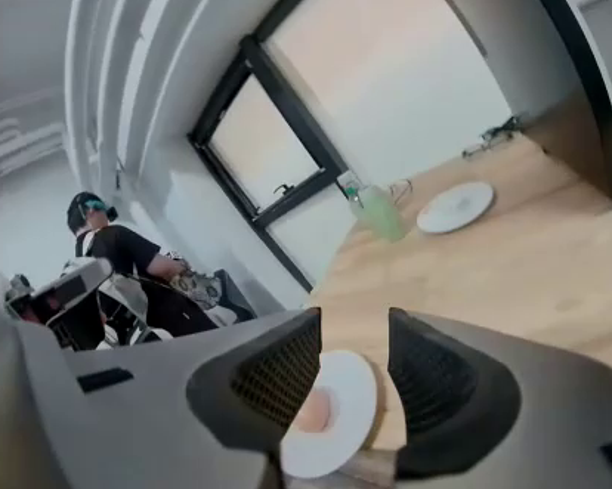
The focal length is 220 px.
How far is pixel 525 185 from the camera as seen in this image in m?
0.239

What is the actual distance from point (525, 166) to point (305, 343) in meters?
0.459

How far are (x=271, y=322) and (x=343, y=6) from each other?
118.7 centimetres

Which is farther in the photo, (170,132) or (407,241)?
(170,132)

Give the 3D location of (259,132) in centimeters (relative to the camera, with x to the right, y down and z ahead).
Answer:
(-30.5, -66.4, 126.0)

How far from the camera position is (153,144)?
1415 mm

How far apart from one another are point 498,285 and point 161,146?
1.910 m

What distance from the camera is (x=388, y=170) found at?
1.011 meters

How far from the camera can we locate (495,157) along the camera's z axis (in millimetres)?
362

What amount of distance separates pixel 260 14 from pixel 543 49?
4.112 ft

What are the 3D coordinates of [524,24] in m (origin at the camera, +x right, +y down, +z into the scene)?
(0.193, -0.198, 0.079)

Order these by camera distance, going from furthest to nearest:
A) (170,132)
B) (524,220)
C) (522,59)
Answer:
(170,132) → (524,220) → (522,59)

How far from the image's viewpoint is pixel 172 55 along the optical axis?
2.923 ft

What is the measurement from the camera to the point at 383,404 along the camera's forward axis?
19.2 cm

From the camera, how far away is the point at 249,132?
1.300 meters

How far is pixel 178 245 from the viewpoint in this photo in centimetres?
194.3

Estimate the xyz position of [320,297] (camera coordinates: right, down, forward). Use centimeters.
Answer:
(2.6, 10.8, 45.9)

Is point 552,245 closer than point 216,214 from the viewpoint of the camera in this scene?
Yes

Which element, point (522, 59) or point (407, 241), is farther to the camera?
point (407, 241)

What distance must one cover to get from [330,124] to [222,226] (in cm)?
104.9

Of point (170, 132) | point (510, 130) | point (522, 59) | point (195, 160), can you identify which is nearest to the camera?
point (522, 59)

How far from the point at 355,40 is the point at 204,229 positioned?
1.550 meters

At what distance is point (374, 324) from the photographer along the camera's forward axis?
290 mm
